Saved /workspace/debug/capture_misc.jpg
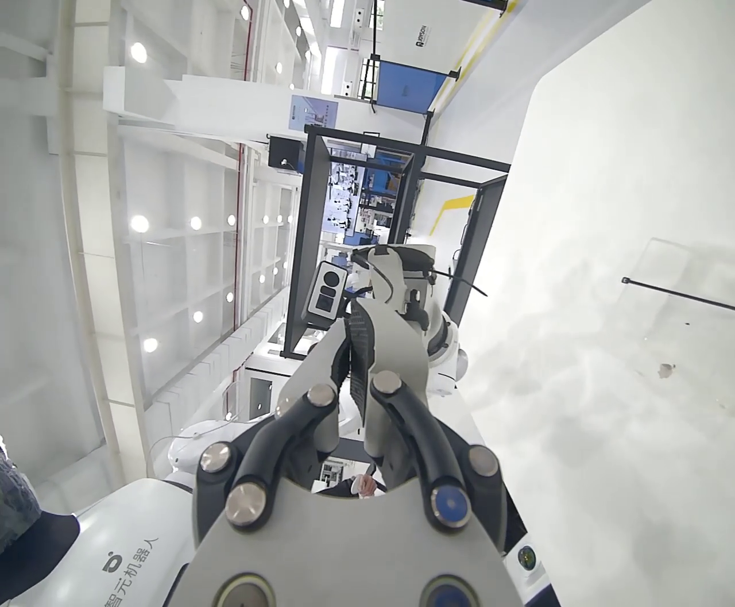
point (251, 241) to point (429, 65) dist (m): 3.65
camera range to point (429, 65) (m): 3.27
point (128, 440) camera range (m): 2.94
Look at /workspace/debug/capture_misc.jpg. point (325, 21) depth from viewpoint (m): 4.84
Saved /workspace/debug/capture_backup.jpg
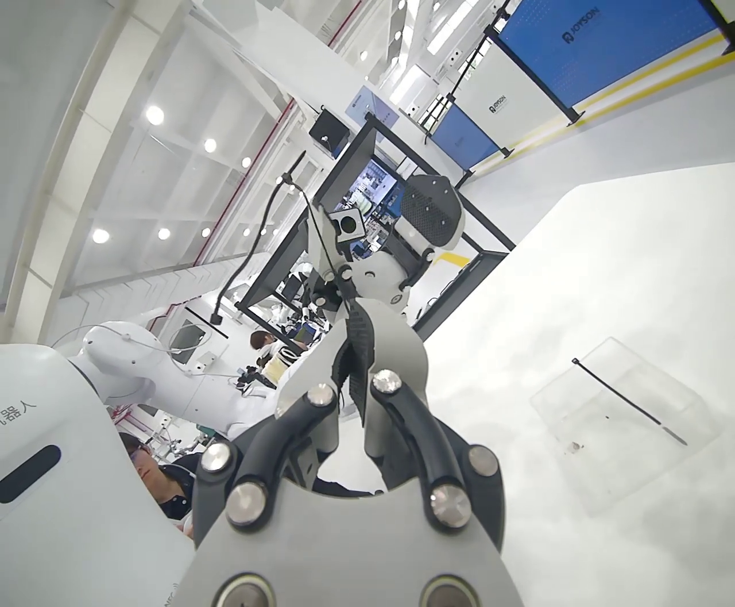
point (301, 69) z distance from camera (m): 2.87
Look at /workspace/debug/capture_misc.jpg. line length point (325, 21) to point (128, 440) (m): 7.24
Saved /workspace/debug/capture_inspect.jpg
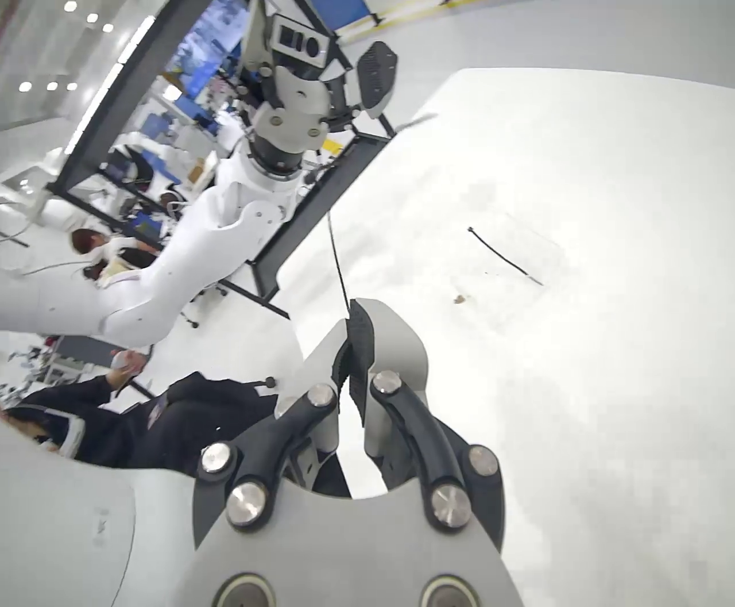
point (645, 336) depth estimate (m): 0.21
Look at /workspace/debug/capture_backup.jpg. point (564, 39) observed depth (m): 2.03
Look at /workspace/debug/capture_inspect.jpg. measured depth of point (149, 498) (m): 0.35
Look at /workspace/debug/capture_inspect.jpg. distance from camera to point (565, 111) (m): 0.35
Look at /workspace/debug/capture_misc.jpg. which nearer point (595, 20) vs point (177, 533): point (177, 533)
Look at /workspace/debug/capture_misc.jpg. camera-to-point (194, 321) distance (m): 4.10
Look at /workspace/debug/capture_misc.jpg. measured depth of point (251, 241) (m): 4.76
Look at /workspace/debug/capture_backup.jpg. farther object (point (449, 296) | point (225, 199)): point (225, 199)
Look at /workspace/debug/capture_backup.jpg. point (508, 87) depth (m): 2.85
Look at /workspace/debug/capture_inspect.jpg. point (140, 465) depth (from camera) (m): 0.89
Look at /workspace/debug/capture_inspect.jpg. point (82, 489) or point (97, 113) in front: point (82, 489)
